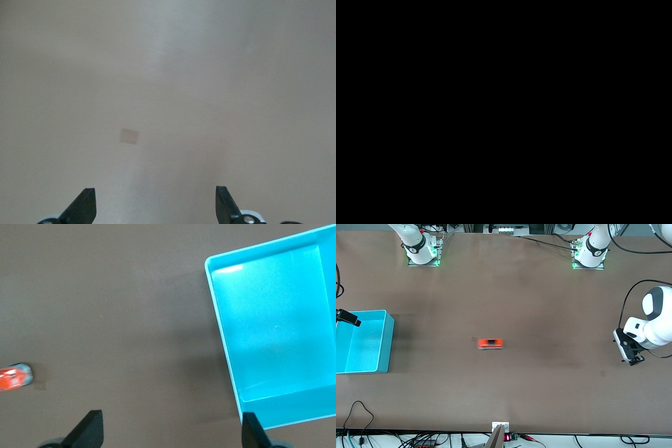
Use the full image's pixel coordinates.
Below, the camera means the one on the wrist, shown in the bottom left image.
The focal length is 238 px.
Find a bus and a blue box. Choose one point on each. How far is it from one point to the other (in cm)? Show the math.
Bus: pixel (11, 378), depth ≈ 51.0 cm
Blue box: pixel (287, 324), depth ≈ 49.2 cm
Difference across the image ≈ 60.1 cm
Depth difference = 51.0 − 49.2 = 1.8 cm
Straight-line distance = √(difference across the image² + depth difference²) = √(60.1² + 1.8²) = 60.1 cm
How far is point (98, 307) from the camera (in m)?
0.519
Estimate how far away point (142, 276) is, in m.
0.503
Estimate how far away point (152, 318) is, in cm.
51.4
